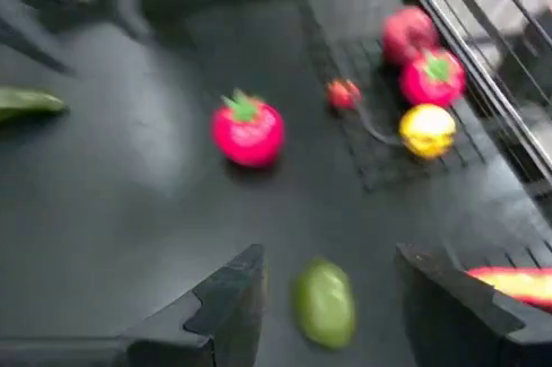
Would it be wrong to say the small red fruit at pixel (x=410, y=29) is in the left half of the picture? yes
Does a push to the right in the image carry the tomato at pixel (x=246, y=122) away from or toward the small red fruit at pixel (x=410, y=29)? toward
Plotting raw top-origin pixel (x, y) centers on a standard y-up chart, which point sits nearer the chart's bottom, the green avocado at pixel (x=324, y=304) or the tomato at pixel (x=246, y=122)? the tomato
